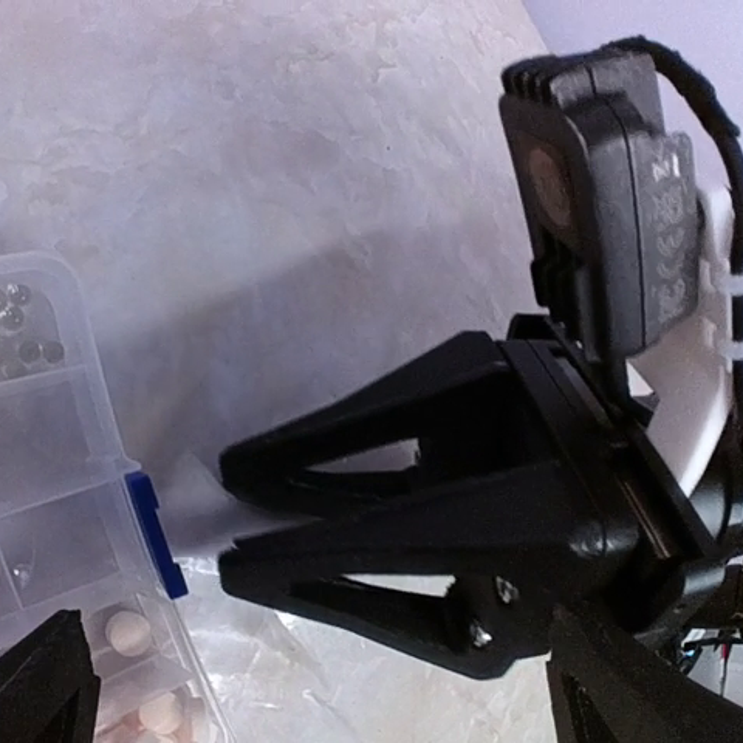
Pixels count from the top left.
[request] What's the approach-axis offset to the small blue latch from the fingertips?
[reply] around 0.025 metres
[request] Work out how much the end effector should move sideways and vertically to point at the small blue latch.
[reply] left by 0.037 metres, then up by 0.018 metres
